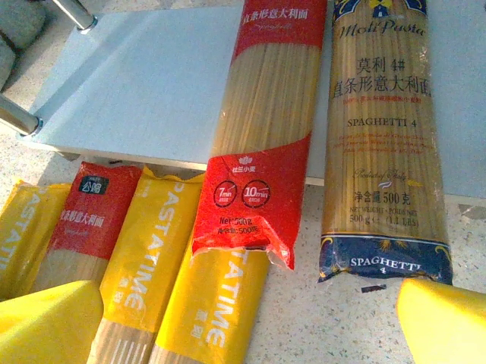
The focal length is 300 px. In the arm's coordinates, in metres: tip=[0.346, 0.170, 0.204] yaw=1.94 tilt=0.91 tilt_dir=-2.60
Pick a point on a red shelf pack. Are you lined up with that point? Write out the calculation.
Red shelf pack: at (262, 129)
Going straight down, the gripper lands at: (296, 311)
Gap right in the image: about -0.008 m
Gap up in the image: about 0.129 m
Image right, in the arm's axes = (cos(yaw), sin(yaw)) = (cos(1.94), sin(1.94)) = (-0.361, 0.933)
Image up, in the arm's axes = (-sin(yaw), cos(yaw)) = (-0.933, -0.361)
Move = gap right * image right + gap up * image up = -0.008 * (-0.361, 0.933) + 0.129 * (-0.933, -0.361) = (-0.117, -0.054) m
Goal = tip + move = (0.346, 0.170) + (-0.117, -0.054) = (0.229, 0.116) m
Distance to move = sqrt((-0.117)^2 + (-0.054)^2) = 0.129 m
Lined up (within 0.02 m)? 0.129 >= 0.02, so no
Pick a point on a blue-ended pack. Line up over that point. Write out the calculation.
Blue-ended pack: at (376, 136)
Going straight down, the gripper lands at: (296, 311)
Gap right in the image: about 0.072 m
Gap up in the image: about 0.108 m
Image right, in the arm's axes = (cos(yaw), sin(yaw)) = (cos(1.94), sin(1.94)) = (-0.361, 0.933)
Image up, in the arm's axes = (-sin(yaw), cos(yaw)) = (-0.933, -0.361)
Move = gap right * image right + gap up * image up = 0.072 * (-0.361, 0.933) + 0.108 * (-0.933, -0.361) = (-0.127, 0.028) m
Goal = tip + move = (0.346, 0.170) + (-0.127, 0.028) = (0.219, 0.198) m
Distance to move = sqrt((-0.127)^2 + 0.028^2) = 0.130 m
Lined up to begin with (within 0.02 m)? 0.130 >= 0.02, so no
